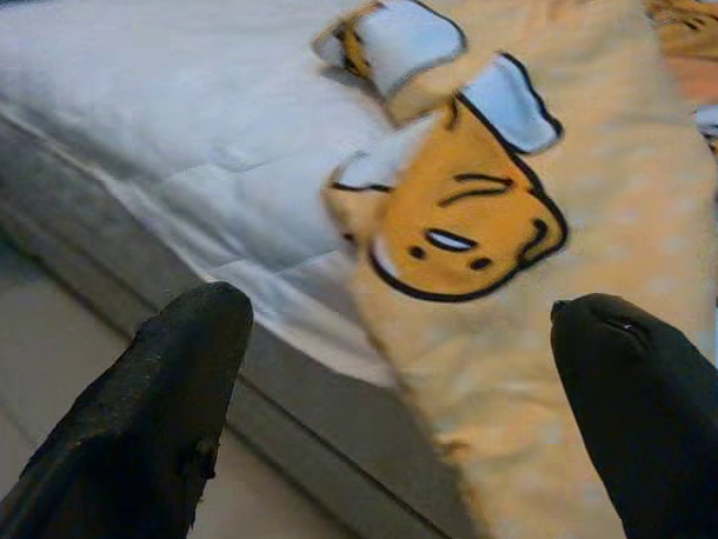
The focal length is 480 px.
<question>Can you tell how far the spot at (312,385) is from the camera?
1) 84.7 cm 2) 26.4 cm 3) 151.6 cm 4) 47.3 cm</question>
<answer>4</answer>
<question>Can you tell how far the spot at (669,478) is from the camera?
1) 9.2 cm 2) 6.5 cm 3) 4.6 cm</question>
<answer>2</answer>
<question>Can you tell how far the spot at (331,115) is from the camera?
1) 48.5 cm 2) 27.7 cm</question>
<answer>1</answer>
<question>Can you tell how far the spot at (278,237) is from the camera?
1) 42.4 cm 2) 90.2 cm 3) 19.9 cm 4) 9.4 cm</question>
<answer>1</answer>
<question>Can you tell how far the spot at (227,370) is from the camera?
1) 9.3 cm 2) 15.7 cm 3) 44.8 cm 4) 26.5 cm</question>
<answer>1</answer>
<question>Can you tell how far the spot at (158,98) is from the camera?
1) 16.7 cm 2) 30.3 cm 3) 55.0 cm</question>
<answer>3</answer>
